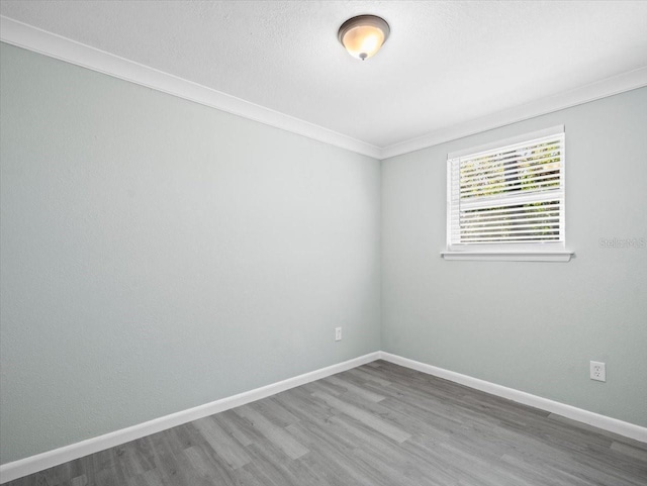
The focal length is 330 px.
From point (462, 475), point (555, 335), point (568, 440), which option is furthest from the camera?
point (555, 335)

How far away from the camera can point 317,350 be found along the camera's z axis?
128 inches

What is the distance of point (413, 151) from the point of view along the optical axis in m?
3.57

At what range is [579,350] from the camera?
245 cm

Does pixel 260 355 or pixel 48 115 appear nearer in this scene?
pixel 48 115

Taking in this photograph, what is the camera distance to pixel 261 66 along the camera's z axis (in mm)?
2201

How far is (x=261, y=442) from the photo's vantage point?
2.15 m

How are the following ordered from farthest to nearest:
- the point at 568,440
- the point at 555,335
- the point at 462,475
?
the point at 555,335 > the point at 568,440 > the point at 462,475

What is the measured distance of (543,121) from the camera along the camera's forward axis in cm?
265

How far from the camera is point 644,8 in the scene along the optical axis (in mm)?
1666

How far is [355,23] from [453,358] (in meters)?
2.88

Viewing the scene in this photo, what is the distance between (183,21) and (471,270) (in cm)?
287

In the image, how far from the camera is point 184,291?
2410mm

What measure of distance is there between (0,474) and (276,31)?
278 centimetres

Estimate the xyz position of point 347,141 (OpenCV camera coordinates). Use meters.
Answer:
(0.25, -1.07, 3.54)

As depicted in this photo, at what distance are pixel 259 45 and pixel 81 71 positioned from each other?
111 centimetres

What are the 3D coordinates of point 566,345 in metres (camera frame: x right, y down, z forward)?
(1.83, 0.77, 2.51)

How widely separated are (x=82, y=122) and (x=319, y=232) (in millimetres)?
2009

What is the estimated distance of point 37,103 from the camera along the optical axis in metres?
1.90

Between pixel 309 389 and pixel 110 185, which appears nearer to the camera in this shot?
pixel 110 185

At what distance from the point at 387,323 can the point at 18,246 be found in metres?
3.23

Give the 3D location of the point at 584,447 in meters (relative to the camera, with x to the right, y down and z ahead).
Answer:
(1.63, 1.27, 2.08)

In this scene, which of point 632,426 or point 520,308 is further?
point 520,308
